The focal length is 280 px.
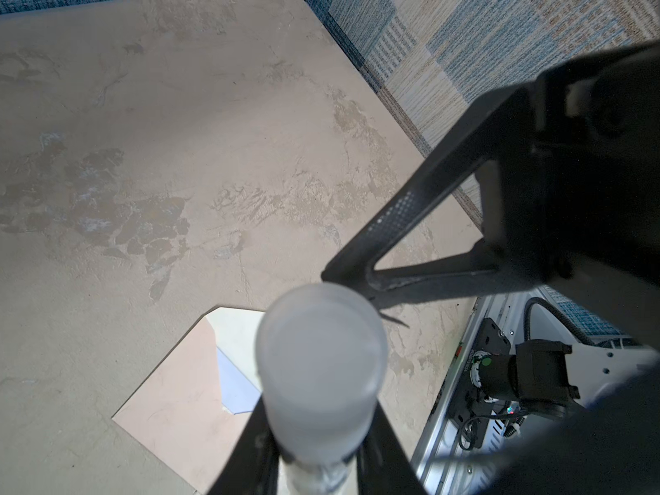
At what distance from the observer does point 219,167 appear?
36.6cm

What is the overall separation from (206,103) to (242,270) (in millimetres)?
231

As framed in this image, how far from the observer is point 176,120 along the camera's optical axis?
1.166ft

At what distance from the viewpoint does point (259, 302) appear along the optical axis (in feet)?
1.126

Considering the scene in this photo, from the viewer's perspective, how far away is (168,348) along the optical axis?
0.285 meters

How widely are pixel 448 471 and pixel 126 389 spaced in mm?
426

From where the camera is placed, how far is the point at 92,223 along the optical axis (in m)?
0.281

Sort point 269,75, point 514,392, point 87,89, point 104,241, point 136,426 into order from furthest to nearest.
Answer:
1. point 269,75
2. point 514,392
3. point 87,89
4. point 104,241
5. point 136,426

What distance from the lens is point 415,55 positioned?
55.9cm

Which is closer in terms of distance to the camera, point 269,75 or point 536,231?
point 536,231

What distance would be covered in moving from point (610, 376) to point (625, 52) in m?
0.394

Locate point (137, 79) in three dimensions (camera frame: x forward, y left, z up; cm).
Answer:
(34.5, 25.1, 20.5)

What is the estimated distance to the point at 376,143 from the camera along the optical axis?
537mm

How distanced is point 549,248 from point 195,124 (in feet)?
1.326

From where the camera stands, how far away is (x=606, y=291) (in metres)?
0.085

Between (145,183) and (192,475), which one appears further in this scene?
(145,183)

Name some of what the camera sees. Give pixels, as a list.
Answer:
- tube [319, 364]

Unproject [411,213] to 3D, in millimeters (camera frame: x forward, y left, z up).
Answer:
(85, -25, 10)
